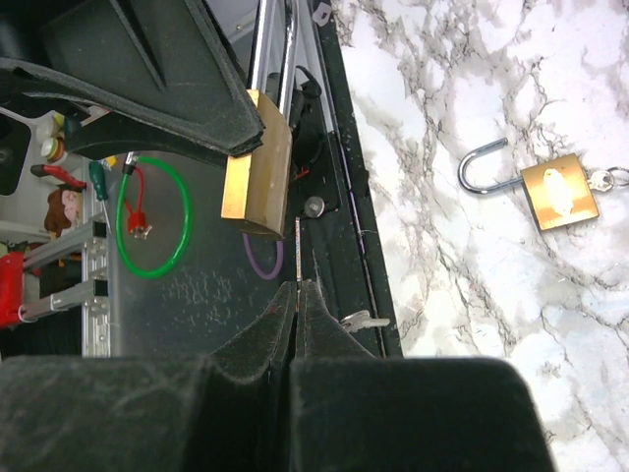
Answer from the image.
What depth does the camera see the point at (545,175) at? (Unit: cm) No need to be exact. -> About 38 cm
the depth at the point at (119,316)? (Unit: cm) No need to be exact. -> About 69 cm
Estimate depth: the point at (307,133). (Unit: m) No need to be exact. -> About 0.50 m
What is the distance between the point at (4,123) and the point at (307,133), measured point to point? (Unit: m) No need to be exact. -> About 0.35 m
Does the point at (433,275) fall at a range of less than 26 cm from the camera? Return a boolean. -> False
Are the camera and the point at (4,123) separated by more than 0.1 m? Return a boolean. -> True
